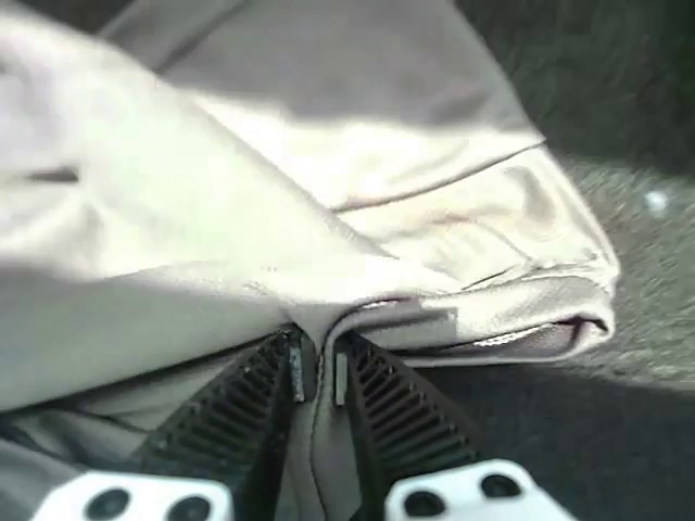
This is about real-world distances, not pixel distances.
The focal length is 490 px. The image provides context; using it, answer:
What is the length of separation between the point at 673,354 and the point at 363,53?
0.513 ft

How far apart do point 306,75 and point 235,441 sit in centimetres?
11.0

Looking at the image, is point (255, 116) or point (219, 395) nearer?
point (219, 395)

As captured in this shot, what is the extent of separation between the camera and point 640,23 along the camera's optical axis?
0.525ft

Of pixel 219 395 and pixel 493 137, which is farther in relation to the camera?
pixel 493 137

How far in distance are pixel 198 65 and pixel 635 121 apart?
0.473 ft

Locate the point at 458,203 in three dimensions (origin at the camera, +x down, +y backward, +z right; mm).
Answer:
(-16, -155, 37)

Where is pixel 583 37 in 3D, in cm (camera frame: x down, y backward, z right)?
(-7.0, -16.1, 7.9)

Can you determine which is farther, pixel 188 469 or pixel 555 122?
pixel 555 122

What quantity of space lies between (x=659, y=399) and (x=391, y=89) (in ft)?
0.504

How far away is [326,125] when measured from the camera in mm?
155

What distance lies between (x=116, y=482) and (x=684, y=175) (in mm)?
189

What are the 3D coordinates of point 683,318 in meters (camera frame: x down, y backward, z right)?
(0.024, -0.181, 0.125)

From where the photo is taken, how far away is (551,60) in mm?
162

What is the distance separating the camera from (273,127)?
0.511 feet

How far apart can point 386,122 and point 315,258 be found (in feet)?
0.157

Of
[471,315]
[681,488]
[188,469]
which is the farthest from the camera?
[681,488]

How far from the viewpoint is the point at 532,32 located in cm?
16.0

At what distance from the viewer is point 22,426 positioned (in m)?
0.171

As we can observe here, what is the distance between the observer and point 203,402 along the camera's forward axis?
0.099m

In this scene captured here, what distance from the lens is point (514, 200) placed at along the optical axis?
0.154m

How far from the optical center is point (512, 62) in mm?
161

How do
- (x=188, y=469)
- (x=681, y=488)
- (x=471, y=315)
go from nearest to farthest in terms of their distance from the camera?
(x=188, y=469), (x=471, y=315), (x=681, y=488)
